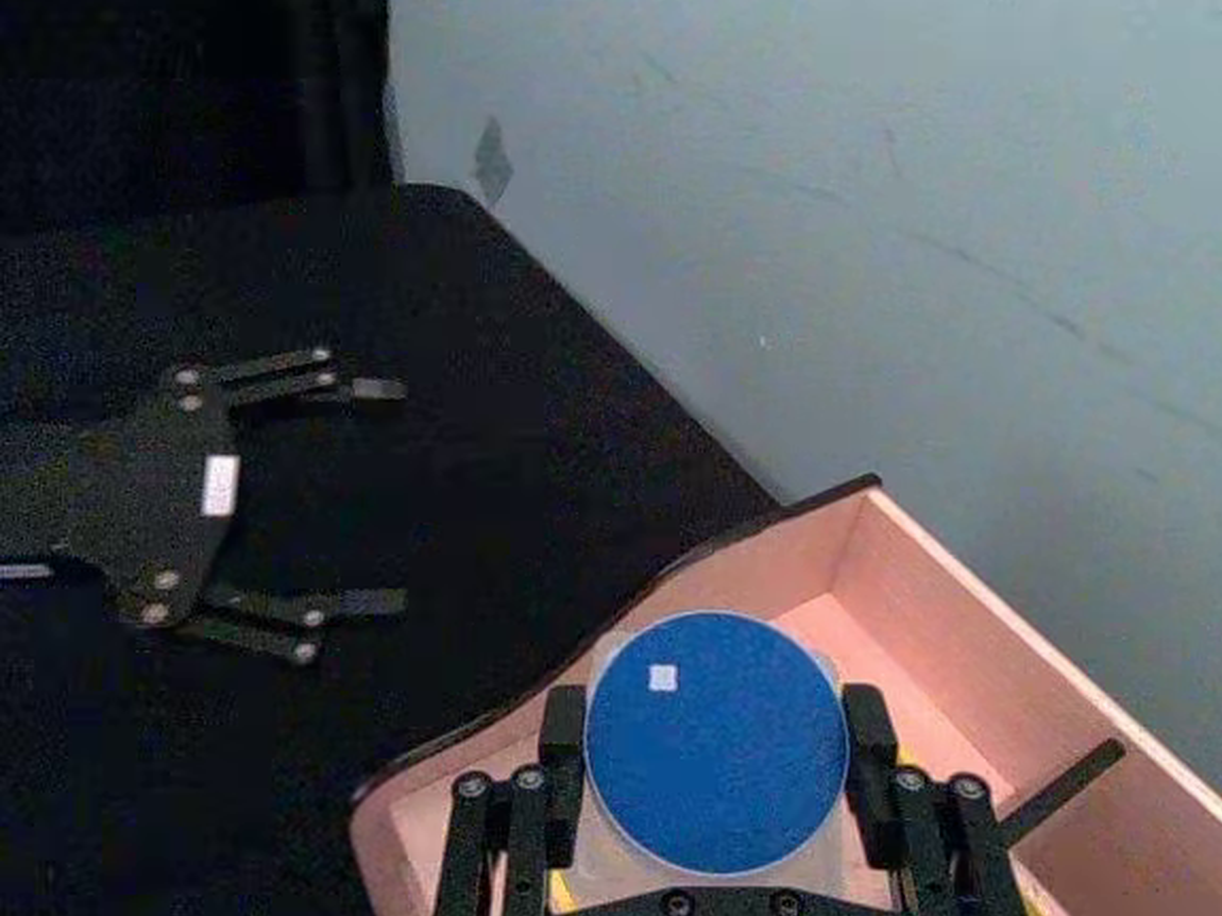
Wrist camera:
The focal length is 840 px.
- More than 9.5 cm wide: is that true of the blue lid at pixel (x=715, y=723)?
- No
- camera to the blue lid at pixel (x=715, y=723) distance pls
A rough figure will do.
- 15 cm
